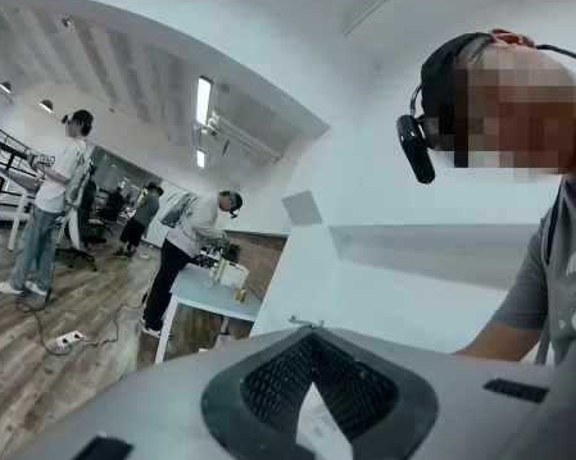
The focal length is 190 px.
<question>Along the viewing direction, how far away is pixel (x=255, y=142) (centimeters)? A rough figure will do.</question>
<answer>306 cm.</answer>
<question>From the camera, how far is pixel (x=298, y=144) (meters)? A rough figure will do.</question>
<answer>2.70 m.</answer>
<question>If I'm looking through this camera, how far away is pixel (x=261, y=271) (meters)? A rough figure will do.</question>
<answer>2.35 m.</answer>
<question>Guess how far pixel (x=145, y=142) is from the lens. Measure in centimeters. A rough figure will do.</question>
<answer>491 cm.</answer>
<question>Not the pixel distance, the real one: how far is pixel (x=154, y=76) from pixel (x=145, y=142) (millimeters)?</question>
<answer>2728 mm.</answer>
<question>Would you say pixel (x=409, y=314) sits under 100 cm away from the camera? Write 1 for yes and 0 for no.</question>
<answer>1</answer>
